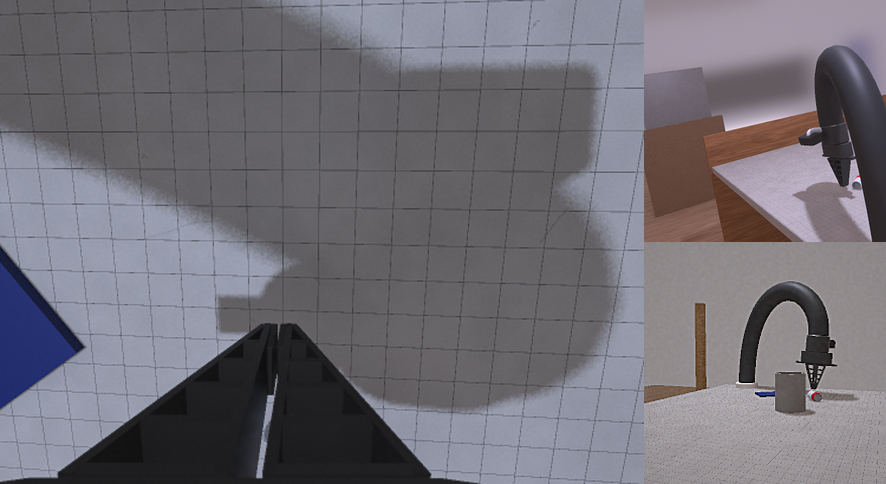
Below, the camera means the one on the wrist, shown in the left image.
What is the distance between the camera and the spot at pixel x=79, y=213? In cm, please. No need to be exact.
16
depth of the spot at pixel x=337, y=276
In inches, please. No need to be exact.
6
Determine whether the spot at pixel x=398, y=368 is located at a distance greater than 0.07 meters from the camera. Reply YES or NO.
YES
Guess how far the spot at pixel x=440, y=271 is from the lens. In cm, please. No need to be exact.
16
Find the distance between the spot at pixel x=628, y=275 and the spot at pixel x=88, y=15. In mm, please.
246
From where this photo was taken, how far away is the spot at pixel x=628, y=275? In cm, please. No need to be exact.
16
